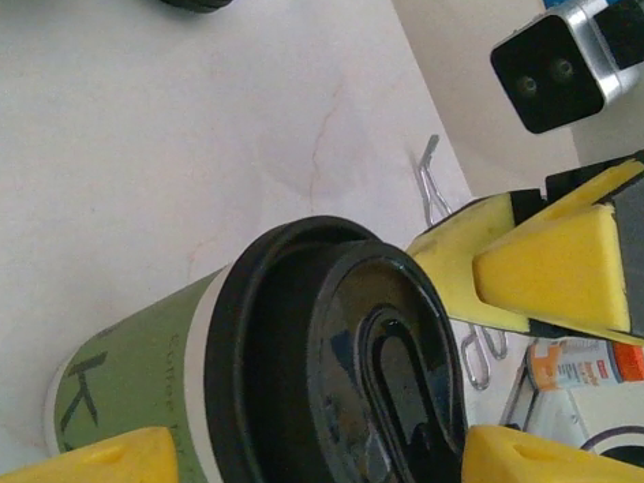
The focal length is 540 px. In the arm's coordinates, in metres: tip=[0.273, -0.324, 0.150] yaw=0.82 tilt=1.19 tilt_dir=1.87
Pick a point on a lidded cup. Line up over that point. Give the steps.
Lidded cup: at (284, 379)
Where the gripper would land: (246, 462)
Gap right in the picture ≈ 0.000 m
Gap up in the picture ≈ 0.015 m
Picture right, in the arm's axes = (cos(yaw), sin(yaw)) = (cos(0.82), sin(0.82)) = (0.682, 0.731)
Picture up, in the arm's axes = (-sin(yaw), cos(yaw)) = (-0.731, 0.682)
Move = gap right × picture right + gap up × picture up = 0.000 × (0.682, 0.731) + 0.015 × (-0.731, 0.682) = (-0.011, 0.010) m
Target = tip + move = (0.273, -0.324) + (-0.011, 0.010) = (0.262, -0.314) m
Distance to move = √((-0.011)² + 0.010²) = 0.015 m
Lined up before the move (within 0.02 m)? 0.015 < 0.02, so yes
